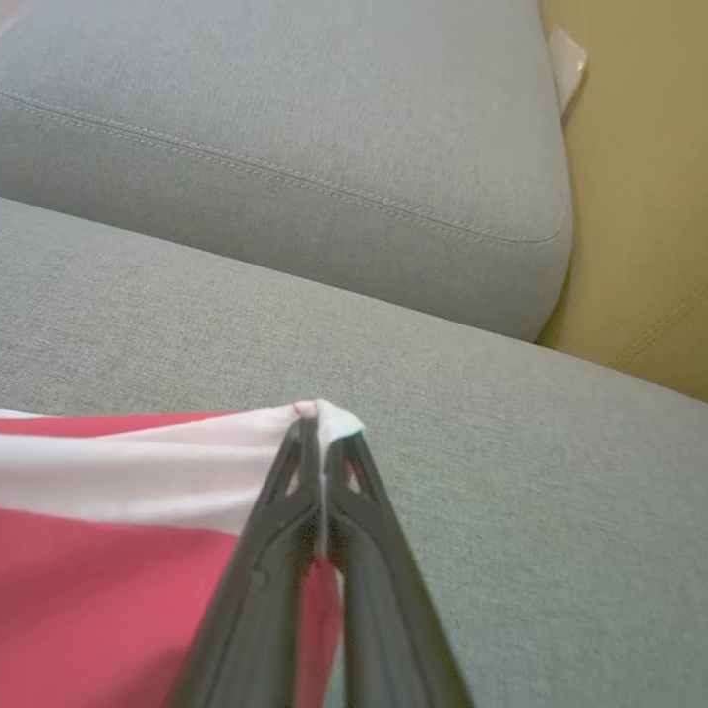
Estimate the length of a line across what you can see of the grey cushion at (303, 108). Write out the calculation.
Physical span ≈ 52.4 cm
Endpoints: (13, 28), (569, 181)
Span in pixels = √((569 − 13)² + (181 − 28)²) = 577 px
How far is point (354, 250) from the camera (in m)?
0.405
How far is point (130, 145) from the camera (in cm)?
38.9
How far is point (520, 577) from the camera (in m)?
0.192
